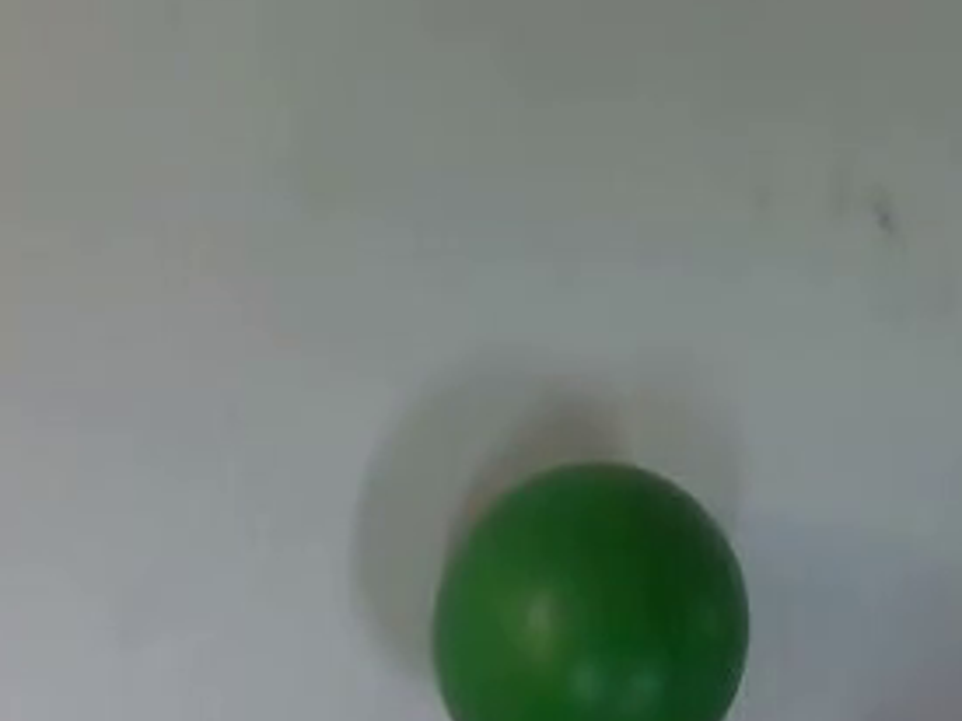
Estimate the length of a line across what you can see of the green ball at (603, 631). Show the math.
Actual size ≈ 4.2 cm
Edges: (435, 631), (746, 631)
Size in the image = 746 − 435 = 311 px
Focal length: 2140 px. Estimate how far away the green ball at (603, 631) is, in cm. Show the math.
Distance = focal length × actual size / size in the image = 2140 × 4.2 / 311 = 28.9 cm
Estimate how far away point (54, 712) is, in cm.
27.7
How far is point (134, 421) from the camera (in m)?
0.280
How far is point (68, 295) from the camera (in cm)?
27.5
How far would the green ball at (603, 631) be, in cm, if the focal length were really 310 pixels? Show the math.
Distance = focal length × actual size / size in the image = 310 × 4.2 / 311 = 4.2 cm
